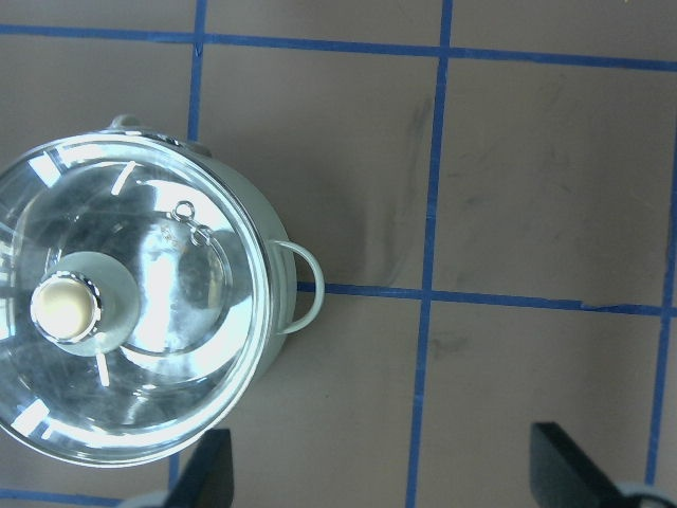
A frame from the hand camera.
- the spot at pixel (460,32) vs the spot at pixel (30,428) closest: spot at pixel (30,428)
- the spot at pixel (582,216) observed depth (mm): 482
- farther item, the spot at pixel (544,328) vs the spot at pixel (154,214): spot at pixel (544,328)
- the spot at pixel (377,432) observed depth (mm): 497
